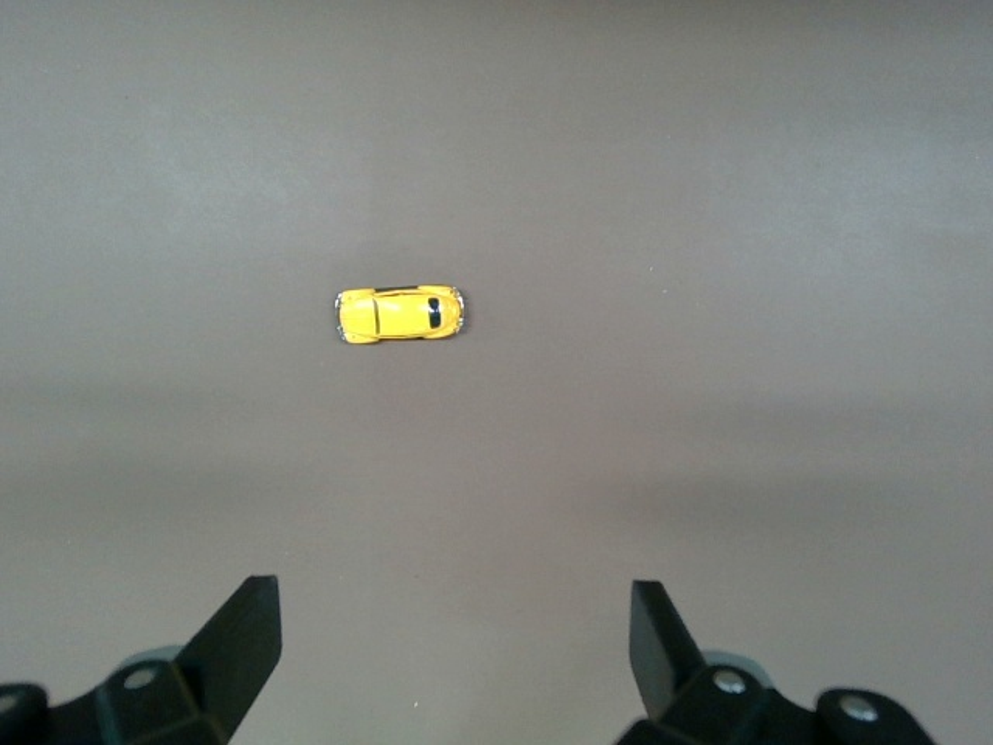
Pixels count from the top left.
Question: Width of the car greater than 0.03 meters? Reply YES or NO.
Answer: YES

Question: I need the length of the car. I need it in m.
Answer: 0.111

